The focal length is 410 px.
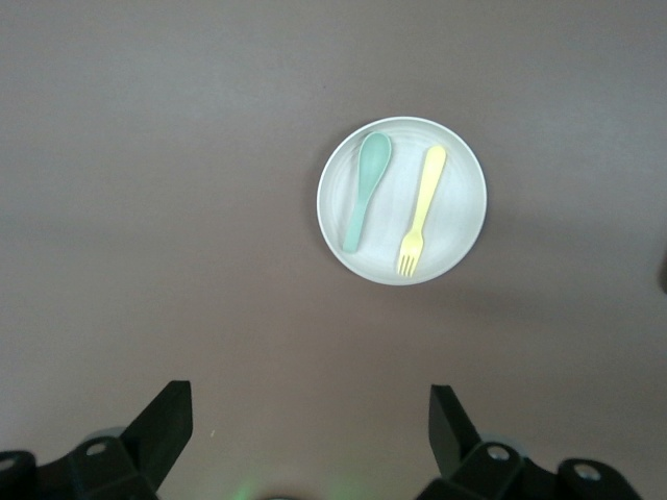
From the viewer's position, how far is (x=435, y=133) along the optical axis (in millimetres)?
479

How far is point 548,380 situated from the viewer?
1.829 feet

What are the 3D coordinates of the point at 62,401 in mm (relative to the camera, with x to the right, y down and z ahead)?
(-414, 222, 603)

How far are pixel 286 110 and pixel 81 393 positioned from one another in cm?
50.9

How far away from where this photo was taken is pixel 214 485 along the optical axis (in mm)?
631

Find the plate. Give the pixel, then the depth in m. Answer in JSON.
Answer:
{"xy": [460, 198], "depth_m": 0.498}

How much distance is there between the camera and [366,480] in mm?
614

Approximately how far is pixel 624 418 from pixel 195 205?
0.661 m

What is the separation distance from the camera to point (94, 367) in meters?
0.585

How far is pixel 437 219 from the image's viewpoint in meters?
0.506

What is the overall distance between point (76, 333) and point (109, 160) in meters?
0.256

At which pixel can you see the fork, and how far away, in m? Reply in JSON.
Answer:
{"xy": [423, 208], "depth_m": 0.496}

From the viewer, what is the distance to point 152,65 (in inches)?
18.78

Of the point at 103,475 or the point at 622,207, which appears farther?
the point at 622,207

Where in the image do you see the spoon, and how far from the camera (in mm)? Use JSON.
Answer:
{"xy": [367, 186], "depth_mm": 490}

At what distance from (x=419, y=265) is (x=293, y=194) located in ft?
0.605

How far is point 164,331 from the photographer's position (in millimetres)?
566

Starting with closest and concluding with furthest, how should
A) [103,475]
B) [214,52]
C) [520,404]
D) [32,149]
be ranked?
[103,475], [214,52], [32,149], [520,404]

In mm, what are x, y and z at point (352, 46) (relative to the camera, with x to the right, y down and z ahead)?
(18, -240, 463)

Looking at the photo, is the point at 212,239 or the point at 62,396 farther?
the point at 62,396
